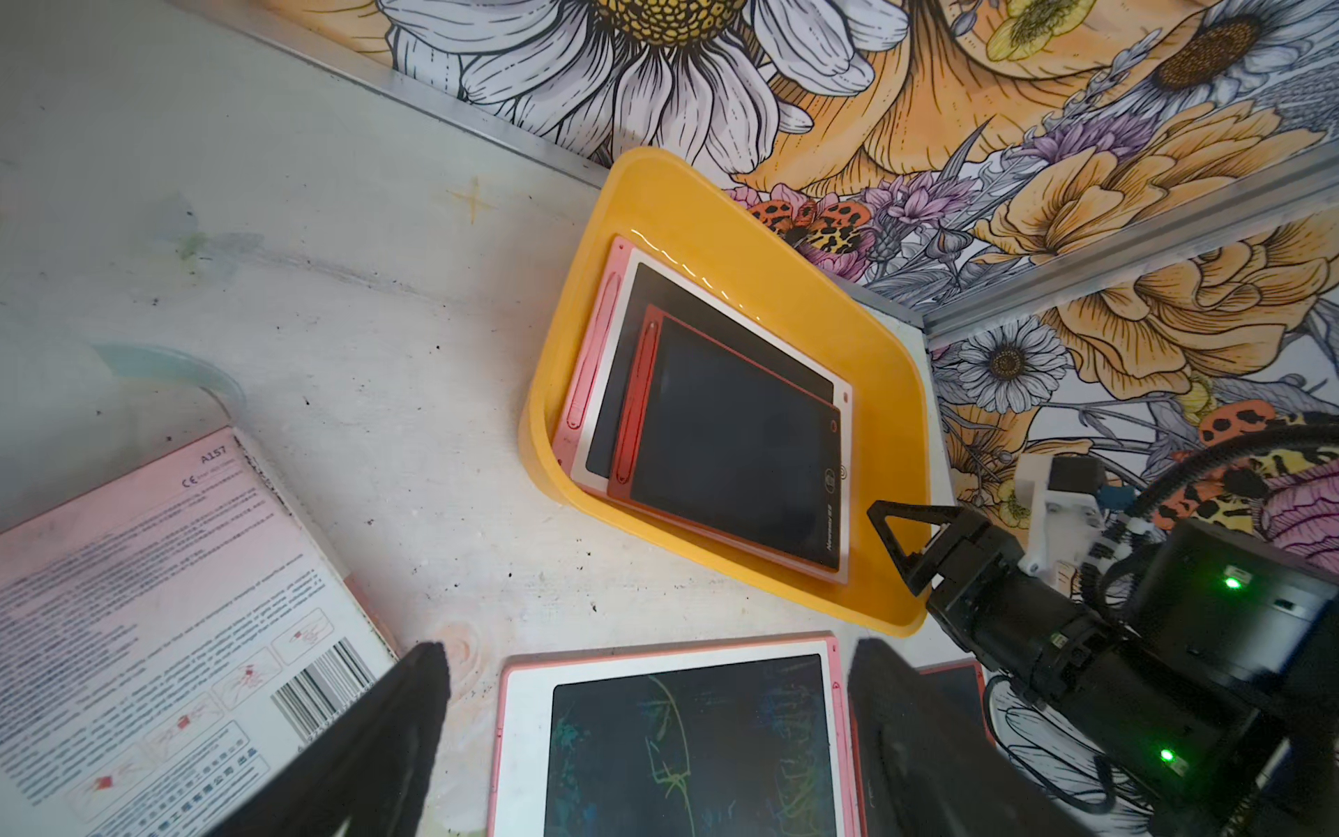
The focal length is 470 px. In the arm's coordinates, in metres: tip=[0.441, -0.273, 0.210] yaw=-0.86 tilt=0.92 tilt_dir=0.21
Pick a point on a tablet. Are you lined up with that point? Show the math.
Tablet: pixel (694, 739)
Where the gripper would land if lowered vertically: (461, 605)
Offset right in the image ≈ 0.155 m
Offset up in the image ≈ -0.083 m
Image right, in the arm's axes = (cos(yaw), sin(yaw)) = (cos(-0.86), sin(-0.86)) = (0.652, -0.758)
Image up, in the arm's axes = (-sin(yaw), cos(yaw)) = (0.758, 0.652)
Move = offset right × image right + offset up × image up = 0.155 × (0.652, -0.758) + (-0.083) × (0.758, 0.652) = (0.038, -0.172) m
New position = tip + move = (0.441, -0.273) + (0.038, -0.172) = (0.479, -0.445) m
Length of the move = √(0.038² + (-0.172)²) = 0.176 m
Lined up (within 0.02 m)? 0.176 ≥ 0.02, so no
